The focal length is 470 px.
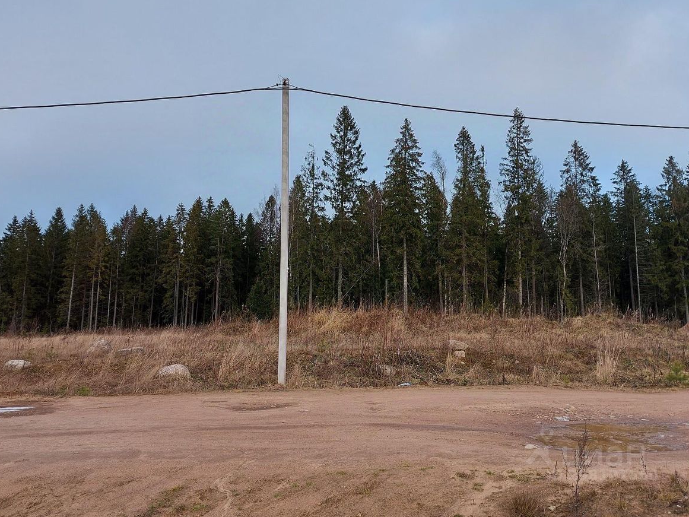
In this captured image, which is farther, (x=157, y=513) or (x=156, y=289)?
(x=156, y=289)

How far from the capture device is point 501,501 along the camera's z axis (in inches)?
147

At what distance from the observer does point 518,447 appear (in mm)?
5453

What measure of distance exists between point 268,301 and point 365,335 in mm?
32175

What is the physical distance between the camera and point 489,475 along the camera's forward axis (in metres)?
4.36

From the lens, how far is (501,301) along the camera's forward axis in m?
44.9

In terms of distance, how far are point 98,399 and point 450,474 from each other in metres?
7.66

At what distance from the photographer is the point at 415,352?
12999mm

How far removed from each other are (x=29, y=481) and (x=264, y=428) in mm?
2703

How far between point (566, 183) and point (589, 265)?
10.3 meters

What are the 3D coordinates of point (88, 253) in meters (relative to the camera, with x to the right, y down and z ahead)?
(-32.72, -0.70, 60.26)

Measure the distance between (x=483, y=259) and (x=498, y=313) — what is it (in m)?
17.7

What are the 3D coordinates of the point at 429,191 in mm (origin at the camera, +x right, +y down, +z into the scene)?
(8157, -6437, 44532)

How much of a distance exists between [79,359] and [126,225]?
63.1m

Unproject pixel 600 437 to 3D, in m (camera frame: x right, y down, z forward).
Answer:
(3.31, 2.31, 6.01)

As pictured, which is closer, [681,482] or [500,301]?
[681,482]

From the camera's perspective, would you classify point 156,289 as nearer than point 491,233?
No

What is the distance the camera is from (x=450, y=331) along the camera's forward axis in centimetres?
1709

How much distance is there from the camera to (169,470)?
460 cm

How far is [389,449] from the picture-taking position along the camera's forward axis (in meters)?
5.25

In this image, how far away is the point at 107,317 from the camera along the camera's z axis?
2323 inches

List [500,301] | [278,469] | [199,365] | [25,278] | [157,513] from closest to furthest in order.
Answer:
[157,513] → [278,469] → [199,365] → [500,301] → [25,278]

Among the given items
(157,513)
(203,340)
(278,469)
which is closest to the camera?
(157,513)
